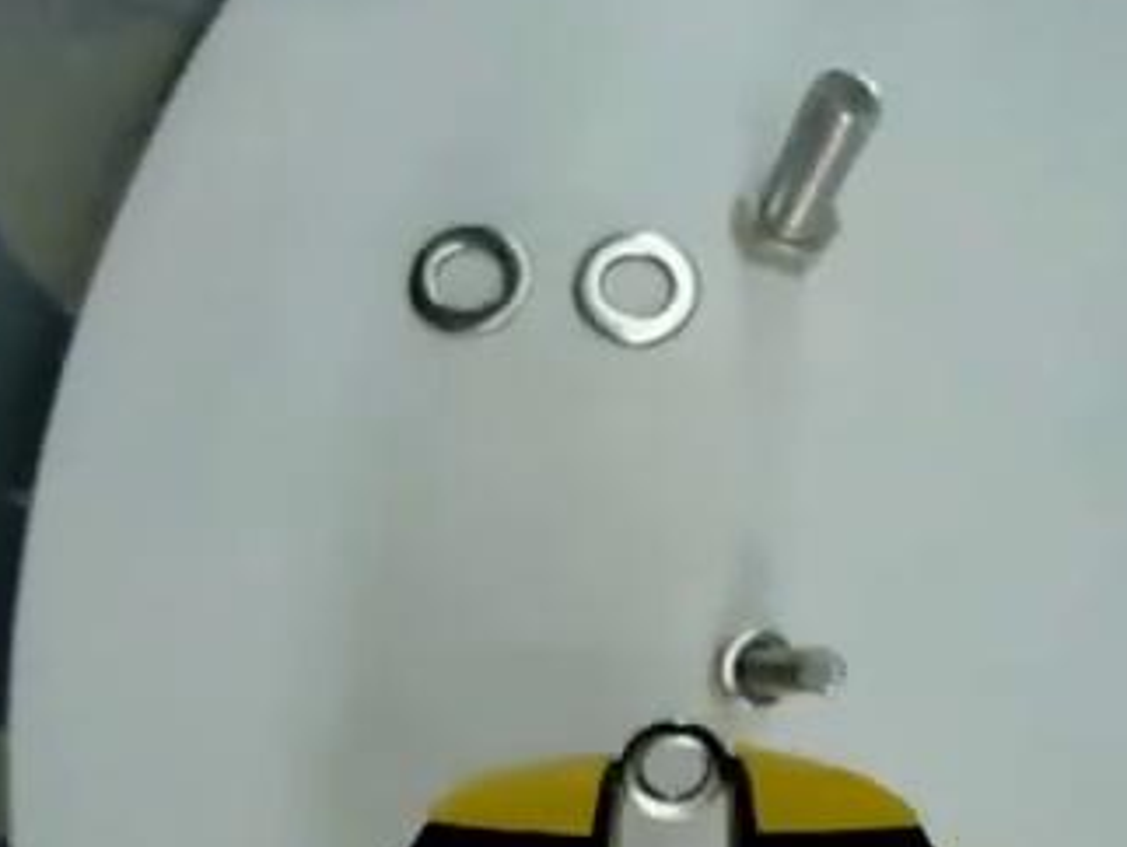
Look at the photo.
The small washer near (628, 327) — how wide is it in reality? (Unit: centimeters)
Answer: 3.5
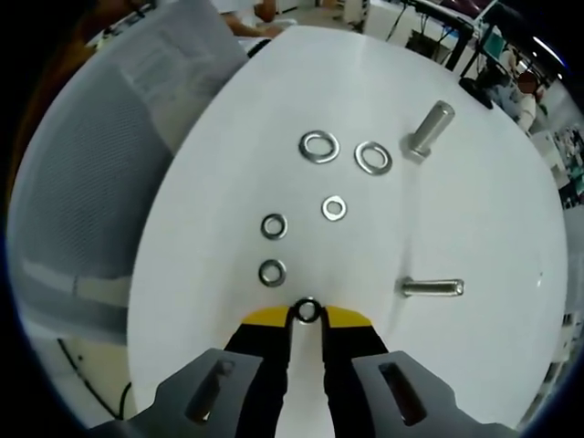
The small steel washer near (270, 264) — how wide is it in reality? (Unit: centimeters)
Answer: 1.9
